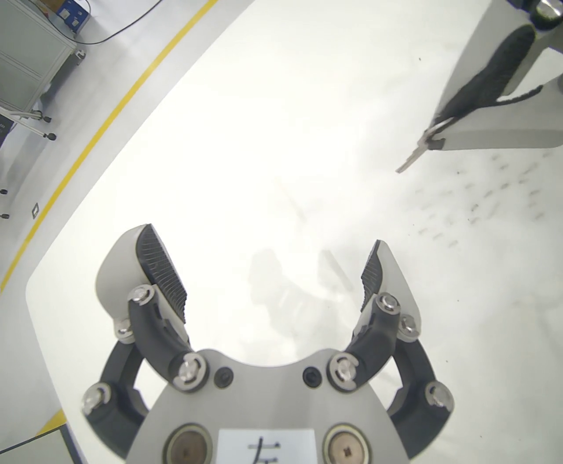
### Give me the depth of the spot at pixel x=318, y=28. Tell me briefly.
Somewhere near 22.9cm.

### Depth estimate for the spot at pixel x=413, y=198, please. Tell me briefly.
It's 17.8cm away.

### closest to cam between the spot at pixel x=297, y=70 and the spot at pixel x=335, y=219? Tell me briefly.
The spot at pixel x=335, y=219 sits closer.

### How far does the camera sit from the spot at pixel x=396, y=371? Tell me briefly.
It's roughly 16.7cm from the lens.

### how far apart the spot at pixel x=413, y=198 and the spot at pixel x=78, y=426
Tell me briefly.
I'd say 51.3cm.

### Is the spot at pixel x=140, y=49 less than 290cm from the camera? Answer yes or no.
yes

